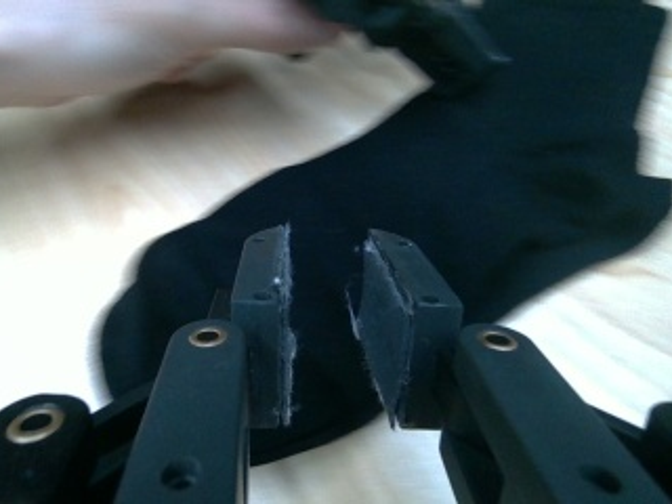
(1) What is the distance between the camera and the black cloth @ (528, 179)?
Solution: Its depth is about 17 cm.
